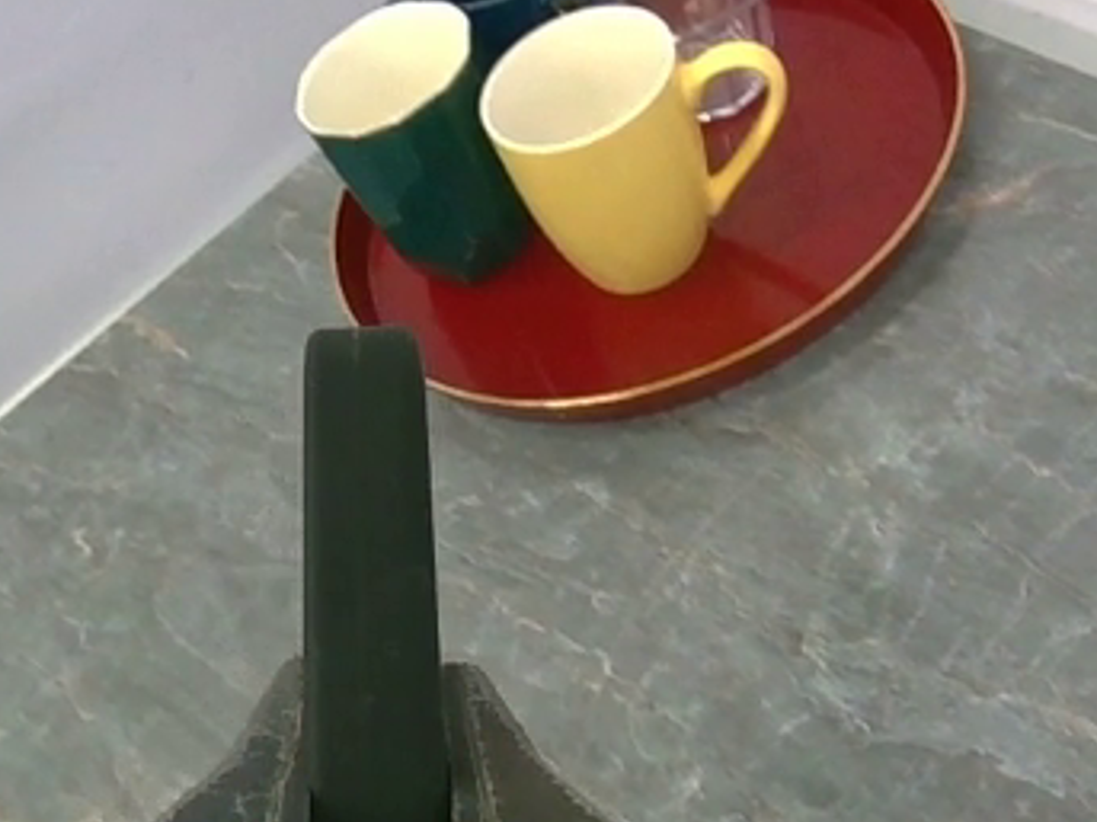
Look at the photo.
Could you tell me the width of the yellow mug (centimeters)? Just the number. 11.4
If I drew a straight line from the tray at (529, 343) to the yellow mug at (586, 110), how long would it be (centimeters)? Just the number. 11.5
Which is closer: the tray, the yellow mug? yellow mug
